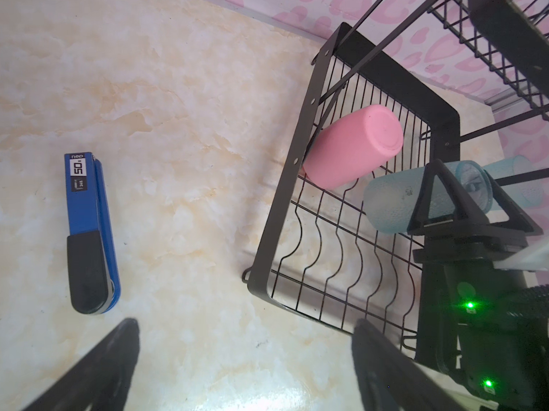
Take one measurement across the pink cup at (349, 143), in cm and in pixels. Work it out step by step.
Physical span ≈ 7.0 cm
Endpoints: (338, 119), (365, 174)
Span in pixels = √((365 − 338)² + (174 − 119)²) = 61 px
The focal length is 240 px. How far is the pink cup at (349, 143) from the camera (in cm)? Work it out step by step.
Distance = focal length × physical span ÷ span in pixels = 240 × 7.0 ÷ 61 = 27.5 cm
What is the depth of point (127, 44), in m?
0.323
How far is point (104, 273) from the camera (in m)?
0.208
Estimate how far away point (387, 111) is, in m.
0.274
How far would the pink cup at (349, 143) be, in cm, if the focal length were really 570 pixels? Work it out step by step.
Distance = focal length × physical span ÷ span in pixels = 570 × 7.0 ÷ 61 = 65.4 cm
